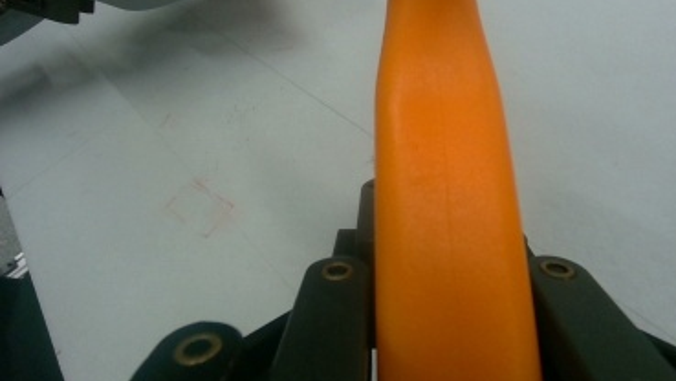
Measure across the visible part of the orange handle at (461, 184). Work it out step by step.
Actual span ≈ 2.6 cm
Edges: (376, 187), (513, 183)
Span in the image = √((513 - 376)² + (187 - 183)²) = 137 px
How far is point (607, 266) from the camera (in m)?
0.170
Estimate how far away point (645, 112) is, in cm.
20.7
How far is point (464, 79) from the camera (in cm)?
8.2
